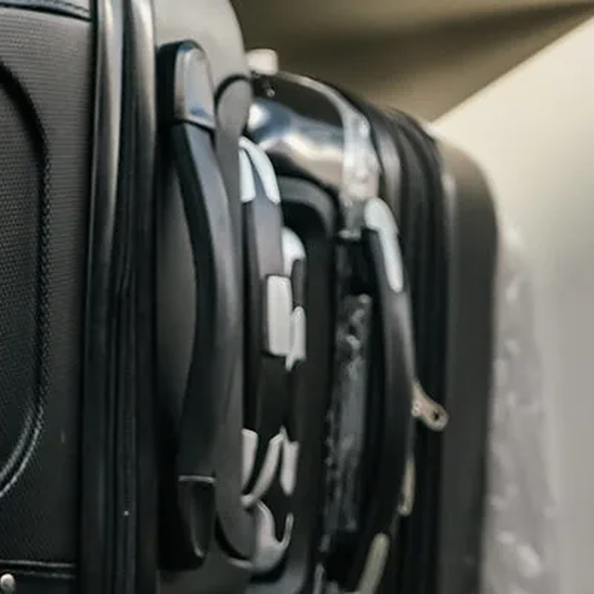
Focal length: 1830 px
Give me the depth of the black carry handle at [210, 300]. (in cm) 73.5 cm
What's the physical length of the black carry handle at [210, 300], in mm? 210 mm
